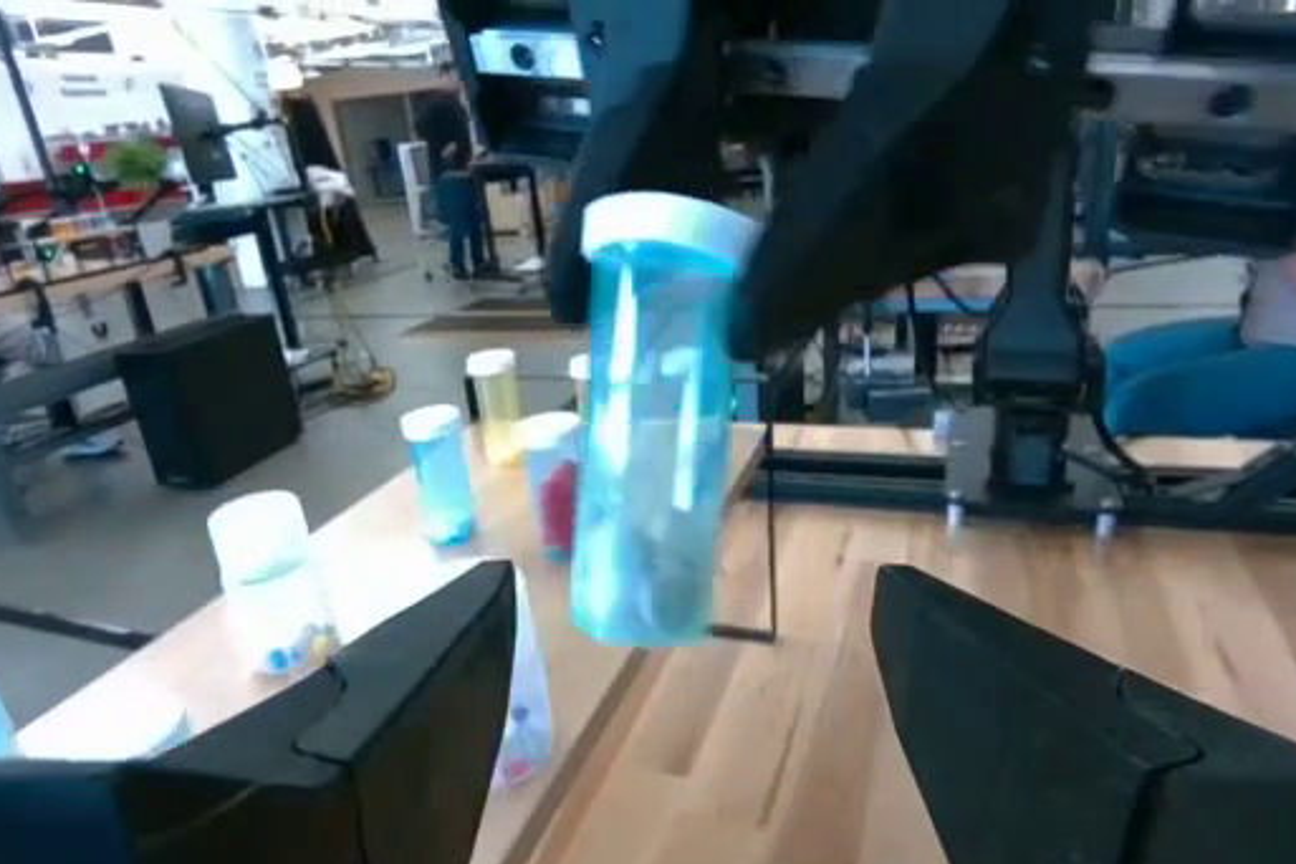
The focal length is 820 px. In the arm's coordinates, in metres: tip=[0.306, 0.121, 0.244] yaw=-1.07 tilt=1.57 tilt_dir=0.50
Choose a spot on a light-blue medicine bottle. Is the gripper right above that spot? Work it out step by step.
Light-blue medicine bottle: at (653, 443)
Where the gripper would land: below the picture
Gap right in the picture ≈ -0.006 m
Gap up in the picture ≈ 0.020 m
Picture right, in the arm's axes = (cos(yaw), sin(yaw)) = (cos(-1.07), sin(-1.07)) = (0.480, -0.877)
Picture up, in the arm's axes = (-sin(yaw), cos(yaw)) = (0.877, 0.480)
Move = gap right × picture right + gap up × picture up = -0.006 × (0.480, -0.877) + 0.020 × (0.877, 0.480) = (0.015, 0.015) m
New position = tip + move = (0.306, 0.121) + (0.015, 0.015) = (0.321, 0.136) m
Length of the move = √(0.015² + 0.015²) = 0.021 m
Lined up (within 0.02 m)? 0.021 ≥ 0.02, so no
